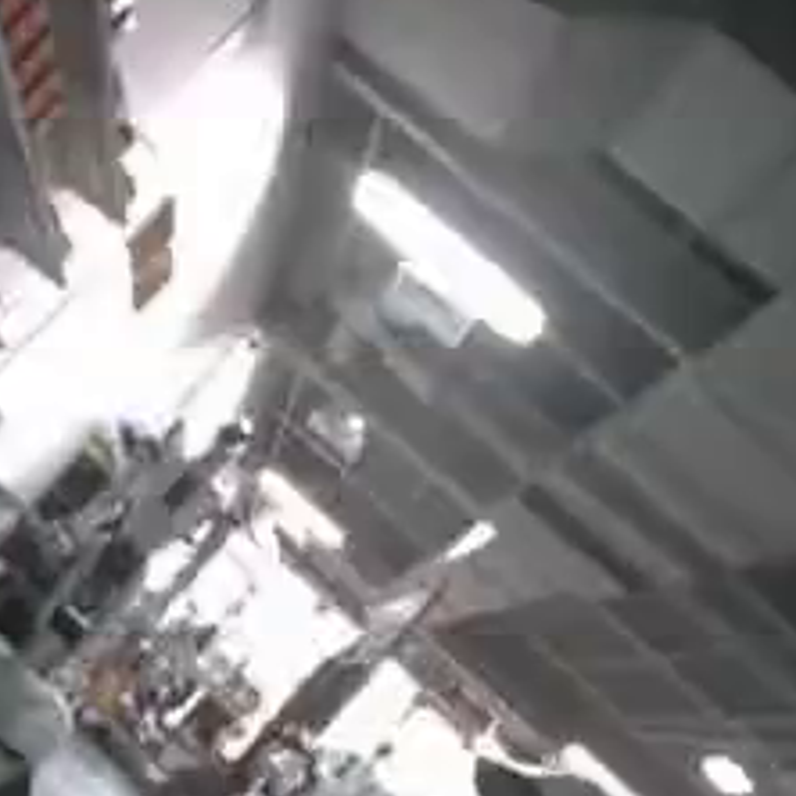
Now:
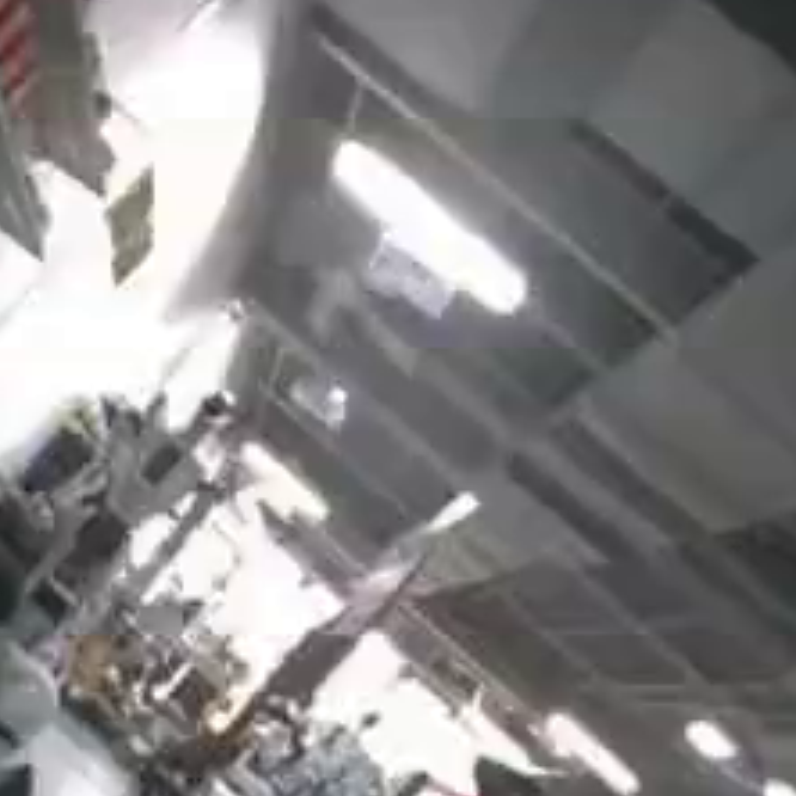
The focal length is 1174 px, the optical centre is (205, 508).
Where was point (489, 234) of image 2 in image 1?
[508, 266]
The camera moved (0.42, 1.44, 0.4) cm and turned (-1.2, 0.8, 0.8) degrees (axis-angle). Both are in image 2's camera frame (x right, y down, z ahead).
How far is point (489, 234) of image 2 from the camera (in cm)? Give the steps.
Same point in image 1: (508, 266)
Lens distortion: small
Without the rotation = (508, 266) rotated by (1.2, -0.8, -0.8) degrees = (488, 237)
Parallax in y = 237 - 234 = 3 px, too small to triangulate
Depth by eye ≈ 559.1 cm
